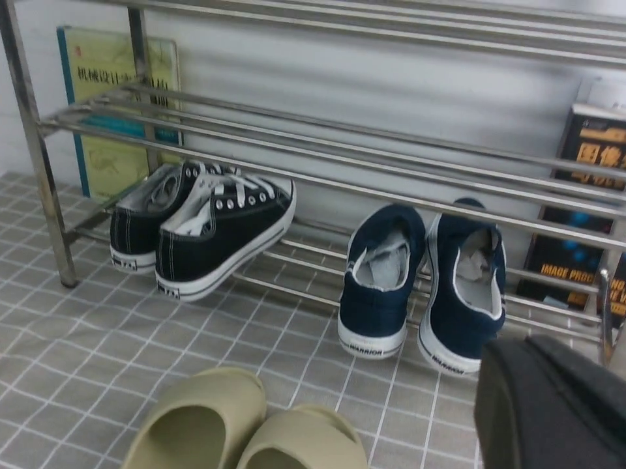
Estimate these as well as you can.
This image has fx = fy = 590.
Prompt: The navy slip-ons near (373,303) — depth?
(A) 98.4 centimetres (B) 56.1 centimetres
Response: B

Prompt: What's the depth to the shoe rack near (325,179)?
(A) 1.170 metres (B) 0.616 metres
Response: B

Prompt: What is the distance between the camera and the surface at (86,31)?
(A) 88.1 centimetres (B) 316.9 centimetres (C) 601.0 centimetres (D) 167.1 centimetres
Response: A

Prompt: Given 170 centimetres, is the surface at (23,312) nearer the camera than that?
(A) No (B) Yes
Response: B

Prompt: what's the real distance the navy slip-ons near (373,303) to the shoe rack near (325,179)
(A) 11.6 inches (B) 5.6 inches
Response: B

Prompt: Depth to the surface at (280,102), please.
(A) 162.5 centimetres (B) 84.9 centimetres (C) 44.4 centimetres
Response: B

